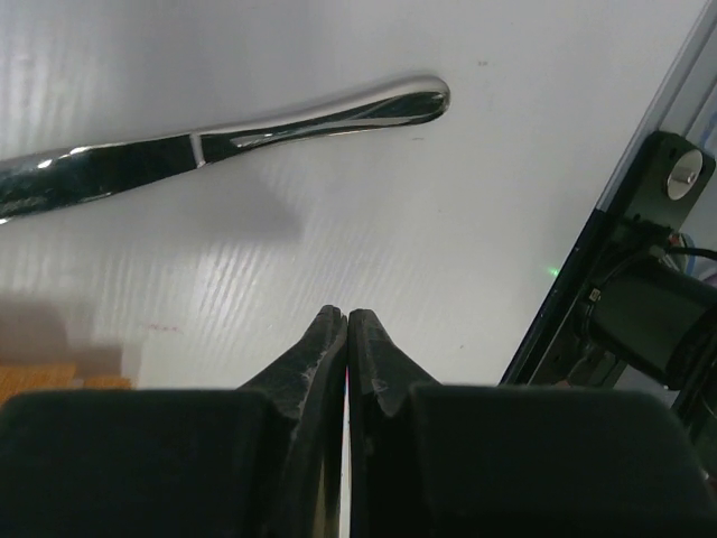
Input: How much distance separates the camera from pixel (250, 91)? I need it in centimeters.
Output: That's 14.7cm.
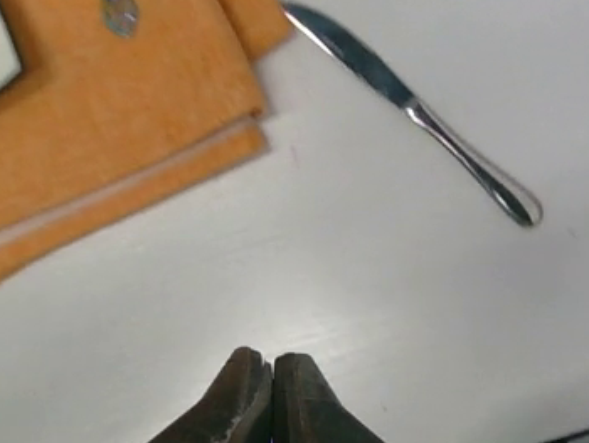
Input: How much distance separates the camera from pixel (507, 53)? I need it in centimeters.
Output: That's 37.2cm.
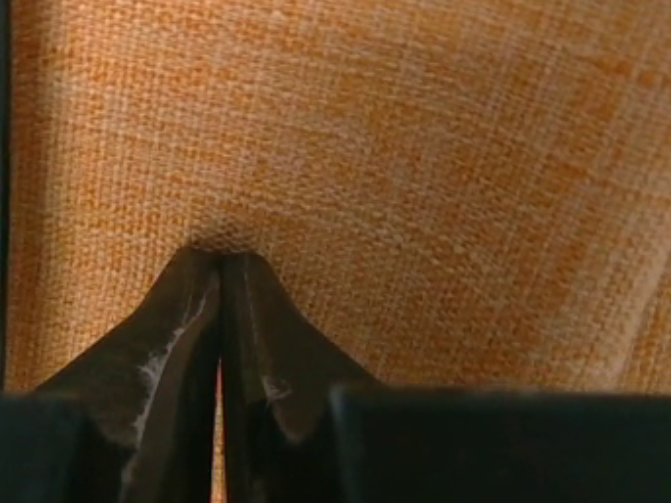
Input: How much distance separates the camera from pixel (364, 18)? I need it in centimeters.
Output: That's 12.5cm.
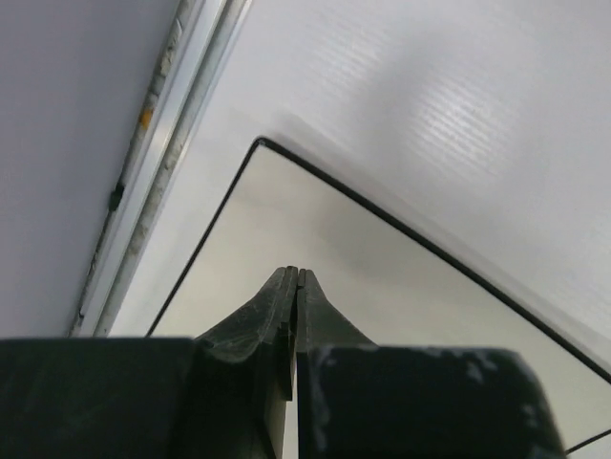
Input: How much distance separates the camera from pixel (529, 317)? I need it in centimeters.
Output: That's 19.3cm.
